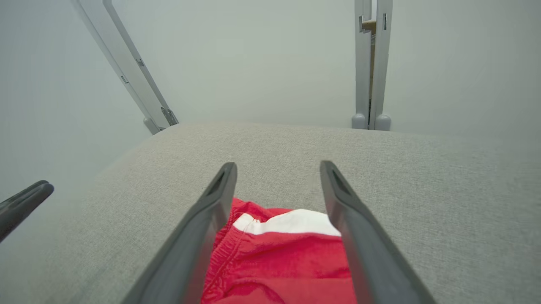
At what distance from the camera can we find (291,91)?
71.4 centimetres

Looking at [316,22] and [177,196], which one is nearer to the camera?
[177,196]

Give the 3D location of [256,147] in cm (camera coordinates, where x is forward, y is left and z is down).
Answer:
(38.9, 2.5, -0.7)

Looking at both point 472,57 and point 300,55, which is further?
point 300,55

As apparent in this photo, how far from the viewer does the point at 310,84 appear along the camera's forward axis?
0.663m

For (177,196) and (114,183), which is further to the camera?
(114,183)

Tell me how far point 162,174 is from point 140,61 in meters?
0.896

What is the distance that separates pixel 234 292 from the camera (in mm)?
165

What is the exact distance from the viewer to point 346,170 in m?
0.288

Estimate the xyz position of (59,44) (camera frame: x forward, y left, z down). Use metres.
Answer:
(0.762, 0.815, -0.415)

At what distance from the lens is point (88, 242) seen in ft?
1.012

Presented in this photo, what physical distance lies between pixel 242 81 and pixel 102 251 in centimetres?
66.1

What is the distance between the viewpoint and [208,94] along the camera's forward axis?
93.5 centimetres

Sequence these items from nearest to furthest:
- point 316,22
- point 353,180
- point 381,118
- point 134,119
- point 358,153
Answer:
1. point 353,180
2. point 358,153
3. point 316,22
4. point 381,118
5. point 134,119

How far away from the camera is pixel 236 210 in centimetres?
22.8

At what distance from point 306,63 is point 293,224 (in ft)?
1.834

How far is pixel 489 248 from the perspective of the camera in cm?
17.5

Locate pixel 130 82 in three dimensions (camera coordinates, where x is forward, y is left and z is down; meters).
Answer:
(1.010, 0.685, -0.339)

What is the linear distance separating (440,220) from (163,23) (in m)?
1.002

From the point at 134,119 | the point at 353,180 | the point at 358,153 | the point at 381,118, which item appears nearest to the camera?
the point at 353,180

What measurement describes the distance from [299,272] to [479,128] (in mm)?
628

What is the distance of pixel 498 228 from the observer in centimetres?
18.5

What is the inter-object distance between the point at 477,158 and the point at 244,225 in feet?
1.000
